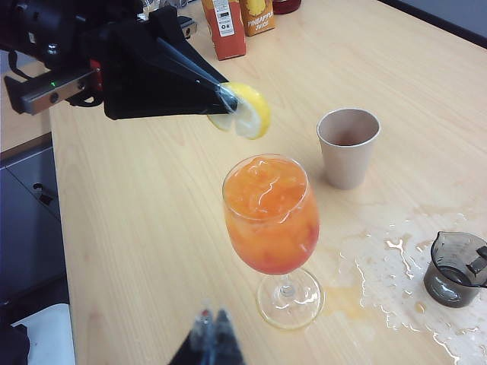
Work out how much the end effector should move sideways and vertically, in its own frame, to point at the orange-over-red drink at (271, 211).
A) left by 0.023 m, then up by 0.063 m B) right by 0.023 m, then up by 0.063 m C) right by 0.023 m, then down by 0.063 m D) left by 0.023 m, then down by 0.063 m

C)

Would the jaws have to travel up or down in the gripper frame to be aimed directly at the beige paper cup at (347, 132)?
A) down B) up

A)

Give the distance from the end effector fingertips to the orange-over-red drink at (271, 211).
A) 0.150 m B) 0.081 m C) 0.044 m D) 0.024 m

A)

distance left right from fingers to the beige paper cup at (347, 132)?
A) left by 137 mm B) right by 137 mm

B)

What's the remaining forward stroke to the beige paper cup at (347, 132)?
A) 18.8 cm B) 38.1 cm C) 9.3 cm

B)

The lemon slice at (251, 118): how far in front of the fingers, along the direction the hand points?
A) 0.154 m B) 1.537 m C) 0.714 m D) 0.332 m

A)

